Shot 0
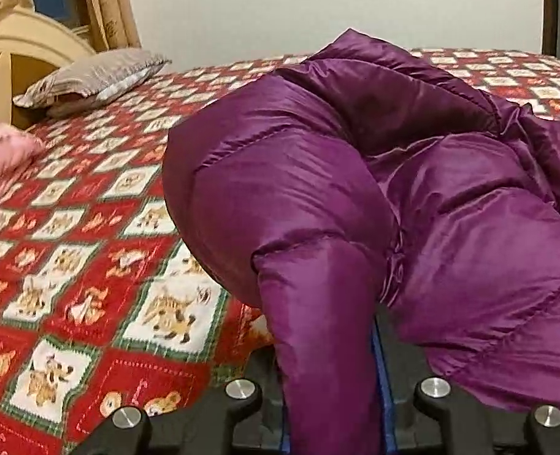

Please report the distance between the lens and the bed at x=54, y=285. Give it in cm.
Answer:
36.8 cm
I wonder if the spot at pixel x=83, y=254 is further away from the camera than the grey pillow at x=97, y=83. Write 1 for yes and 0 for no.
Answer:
0
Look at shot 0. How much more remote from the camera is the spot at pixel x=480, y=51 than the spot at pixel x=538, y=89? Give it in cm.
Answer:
43.0 cm
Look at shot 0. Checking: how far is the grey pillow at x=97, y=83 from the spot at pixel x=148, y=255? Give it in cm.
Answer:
100.4 cm
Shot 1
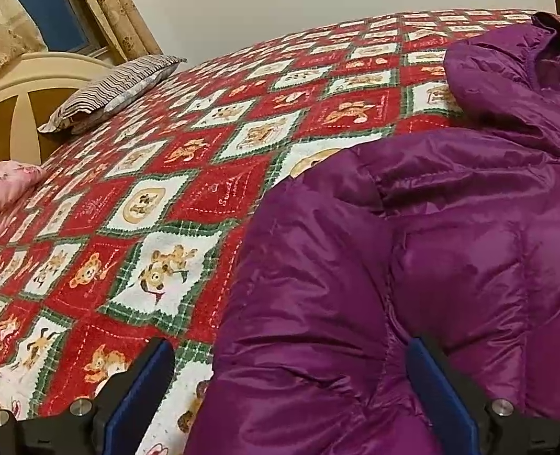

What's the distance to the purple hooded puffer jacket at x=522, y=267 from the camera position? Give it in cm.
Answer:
10.0 cm
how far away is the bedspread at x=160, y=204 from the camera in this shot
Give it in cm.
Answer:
29.0 cm
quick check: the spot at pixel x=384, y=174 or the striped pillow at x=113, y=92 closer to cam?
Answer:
the spot at pixel x=384, y=174
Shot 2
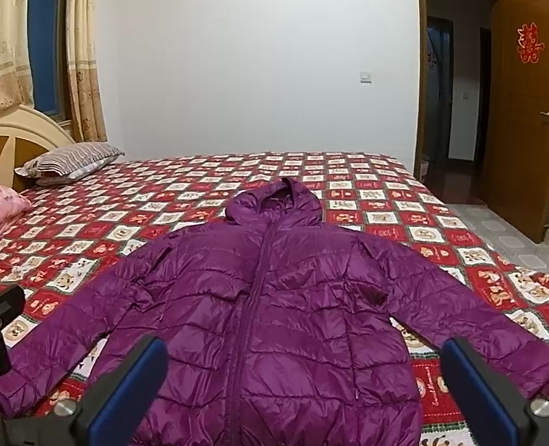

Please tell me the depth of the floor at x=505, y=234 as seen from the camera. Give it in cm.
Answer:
189.1 cm
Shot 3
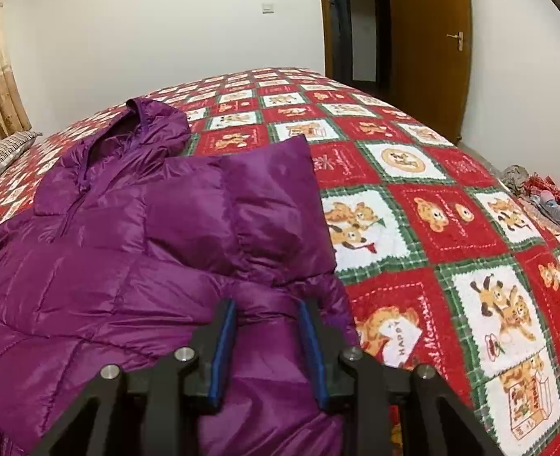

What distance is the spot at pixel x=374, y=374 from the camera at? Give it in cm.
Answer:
6.3 cm
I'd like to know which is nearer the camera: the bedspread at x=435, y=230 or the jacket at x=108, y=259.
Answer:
the jacket
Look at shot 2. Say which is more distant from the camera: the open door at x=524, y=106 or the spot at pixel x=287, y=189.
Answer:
the open door at x=524, y=106
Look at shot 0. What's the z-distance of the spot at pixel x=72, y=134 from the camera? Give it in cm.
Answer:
90.6 cm
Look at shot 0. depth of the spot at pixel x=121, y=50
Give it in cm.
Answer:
135.5 cm
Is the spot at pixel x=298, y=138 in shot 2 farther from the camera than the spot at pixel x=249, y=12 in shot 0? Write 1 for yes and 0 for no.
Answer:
1
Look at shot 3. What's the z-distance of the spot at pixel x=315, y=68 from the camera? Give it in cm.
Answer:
156.7 cm
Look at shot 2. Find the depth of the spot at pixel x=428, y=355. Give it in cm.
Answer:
32.8 cm
